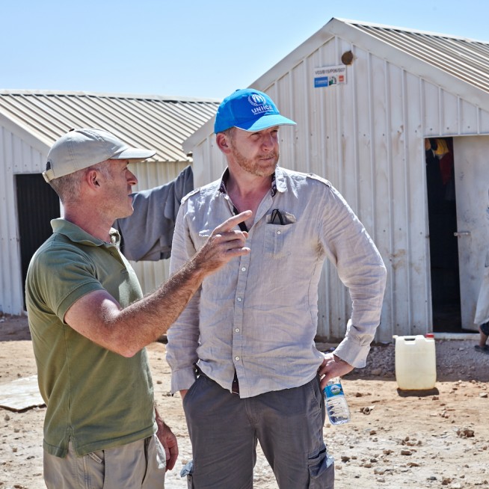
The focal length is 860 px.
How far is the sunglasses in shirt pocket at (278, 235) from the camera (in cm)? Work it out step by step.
Opposite edges: (288, 212), (272, 255)
Real size ≈ 17.9 cm
Size in the image = √((288 - 272)² + (255 - 212)²) = 46 px
Distance = focal length · real size / size in the image = 860 · 17.9 / 46 = 334.7 cm
